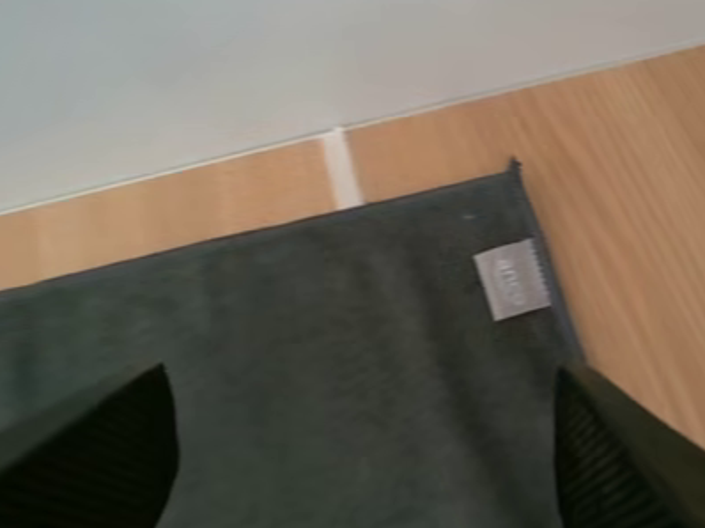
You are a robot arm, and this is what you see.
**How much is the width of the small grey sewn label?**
25 mm

